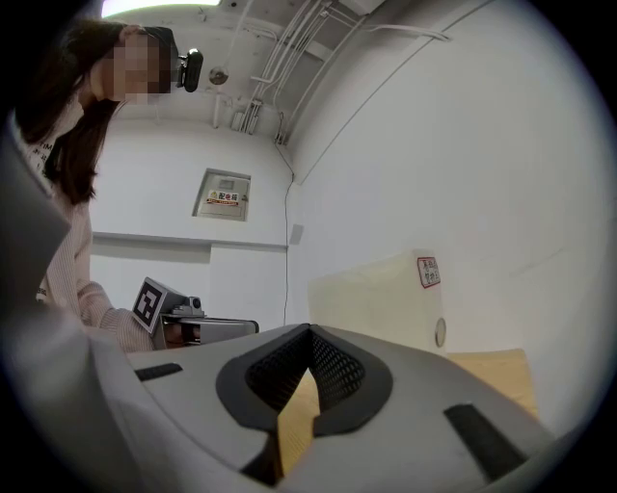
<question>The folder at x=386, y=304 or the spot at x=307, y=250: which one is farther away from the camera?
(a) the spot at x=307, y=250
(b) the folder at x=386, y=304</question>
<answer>a</answer>
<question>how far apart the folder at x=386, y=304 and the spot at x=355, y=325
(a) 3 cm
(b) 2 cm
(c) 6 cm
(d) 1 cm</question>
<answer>c</answer>
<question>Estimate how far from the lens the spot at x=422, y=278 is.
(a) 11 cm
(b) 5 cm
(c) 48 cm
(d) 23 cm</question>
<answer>a</answer>
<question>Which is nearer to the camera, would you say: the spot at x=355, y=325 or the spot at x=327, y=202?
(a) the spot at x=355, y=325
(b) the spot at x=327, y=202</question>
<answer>a</answer>
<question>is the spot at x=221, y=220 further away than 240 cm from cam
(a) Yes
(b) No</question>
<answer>b</answer>
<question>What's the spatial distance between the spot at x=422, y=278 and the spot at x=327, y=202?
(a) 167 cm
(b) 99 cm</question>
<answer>b</answer>
